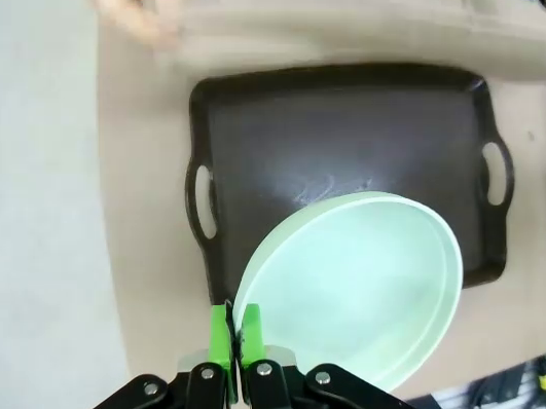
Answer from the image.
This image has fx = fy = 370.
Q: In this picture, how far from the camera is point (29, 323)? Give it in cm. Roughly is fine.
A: approx. 87 centimeters
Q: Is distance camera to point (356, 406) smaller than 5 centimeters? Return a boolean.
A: false
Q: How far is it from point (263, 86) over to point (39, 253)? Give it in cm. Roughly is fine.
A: approx. 81 centimeters
